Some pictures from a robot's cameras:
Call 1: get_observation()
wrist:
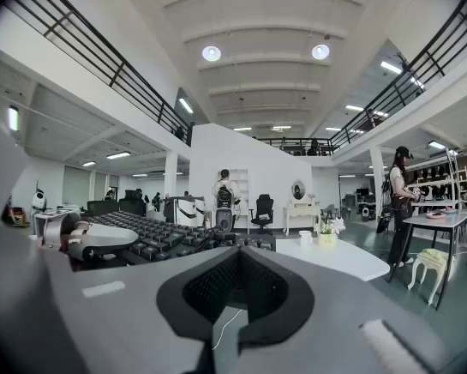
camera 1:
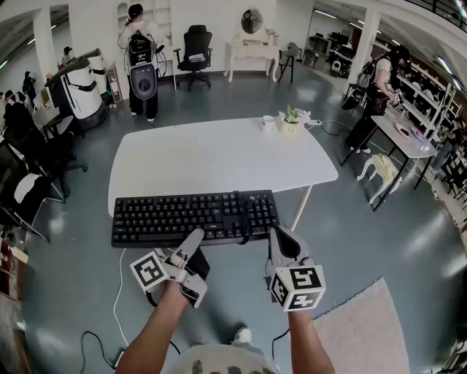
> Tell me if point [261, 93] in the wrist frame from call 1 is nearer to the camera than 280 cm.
No.
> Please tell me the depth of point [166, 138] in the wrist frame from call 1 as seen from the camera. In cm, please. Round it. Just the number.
312
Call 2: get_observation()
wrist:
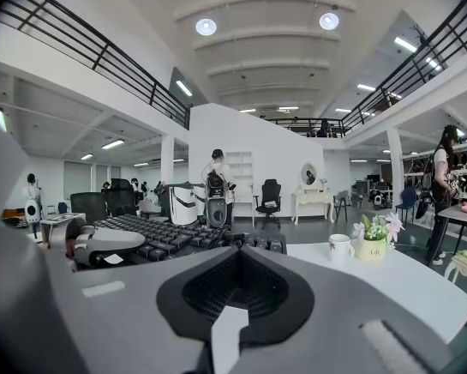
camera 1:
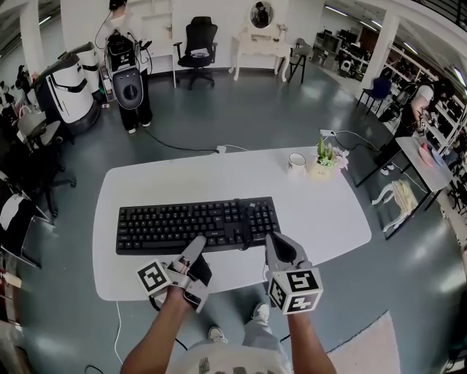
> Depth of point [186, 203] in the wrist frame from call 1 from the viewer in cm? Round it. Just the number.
284
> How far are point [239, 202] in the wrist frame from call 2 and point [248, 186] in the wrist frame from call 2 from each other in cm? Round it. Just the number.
52
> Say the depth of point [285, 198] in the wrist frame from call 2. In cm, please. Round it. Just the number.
327
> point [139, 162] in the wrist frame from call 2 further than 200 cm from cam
Yes.
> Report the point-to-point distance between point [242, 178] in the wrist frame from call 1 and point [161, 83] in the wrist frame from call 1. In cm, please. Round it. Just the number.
371
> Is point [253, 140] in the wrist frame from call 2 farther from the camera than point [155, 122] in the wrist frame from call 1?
Yes.
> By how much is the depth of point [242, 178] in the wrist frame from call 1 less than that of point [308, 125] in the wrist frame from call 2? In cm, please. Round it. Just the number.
71
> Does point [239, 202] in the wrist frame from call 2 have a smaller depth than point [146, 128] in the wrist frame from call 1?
No.
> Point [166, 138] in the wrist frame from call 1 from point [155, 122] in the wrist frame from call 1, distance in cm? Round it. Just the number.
54
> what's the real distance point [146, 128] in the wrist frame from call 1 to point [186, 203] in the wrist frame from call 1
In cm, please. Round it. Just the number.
192
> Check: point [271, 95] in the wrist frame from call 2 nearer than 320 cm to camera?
No.
